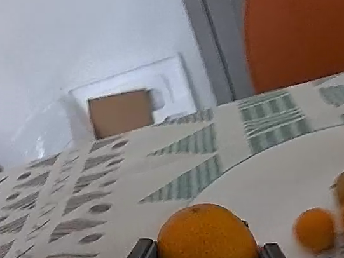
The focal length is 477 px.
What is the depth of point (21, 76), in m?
1.764
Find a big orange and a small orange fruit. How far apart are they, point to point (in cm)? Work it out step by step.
Big orange: pixel (208, 256), depth ≈ 12.2 cm
Small orange fruit: pixel (314, 229), depth ≈ 26.0 cm
Difference across the image ≈ 6.2 cm
Depth difference = 26.0 - 12.2 = 13.8 cm
Total distance = √(difference across the image² + depth difference²) = √(6.2² + 13.8²) = 15.1 cm
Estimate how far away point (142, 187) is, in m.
0.412
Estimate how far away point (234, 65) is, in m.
1.726
